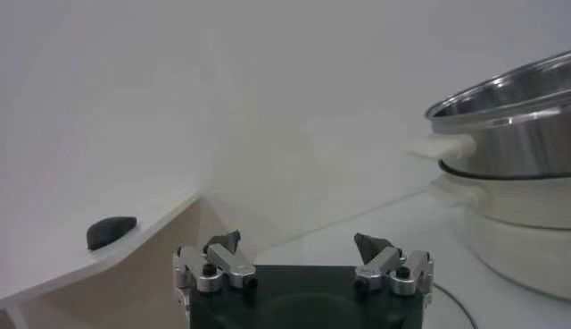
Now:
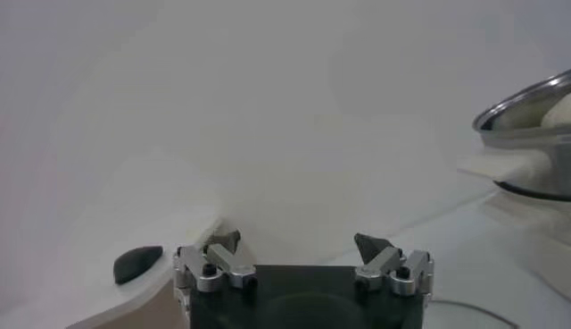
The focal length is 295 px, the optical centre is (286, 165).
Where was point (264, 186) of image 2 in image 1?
[239, 166]
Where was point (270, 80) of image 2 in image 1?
[249, 63]
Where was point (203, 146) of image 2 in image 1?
[181, 124]
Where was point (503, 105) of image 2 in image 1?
[455, 99]
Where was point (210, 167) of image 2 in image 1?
[187, 145]
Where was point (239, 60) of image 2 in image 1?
[219, 41]
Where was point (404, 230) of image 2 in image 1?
[369, 213]
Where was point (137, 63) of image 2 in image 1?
[118, 37]
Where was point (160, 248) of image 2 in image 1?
[134, 218]
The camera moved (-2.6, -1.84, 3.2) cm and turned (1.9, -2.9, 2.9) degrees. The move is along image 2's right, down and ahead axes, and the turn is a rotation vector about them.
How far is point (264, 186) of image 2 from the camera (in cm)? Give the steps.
Match in image 1: (239, 166)
Lens distortion: small
Corrected for the turn = (239, 166) rotated by (-1.9, 2.9, -2.9) degrees = (255, 178)
Parallax in x = 255 - 264 = -9 px, too small to triangulate
Depth ≈ 68.5 cm
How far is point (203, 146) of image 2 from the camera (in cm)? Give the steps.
Match in image 1: (181, 124)
Lens distortion: small
Corrected for the turn = (181, 124) rotated by (-1.9, 2.9, -2.9) degrees = (196, 139)
Parallax in x = 196 - 203 = -7 px, too small to triangulate
Depth ≈ 67.7 cm
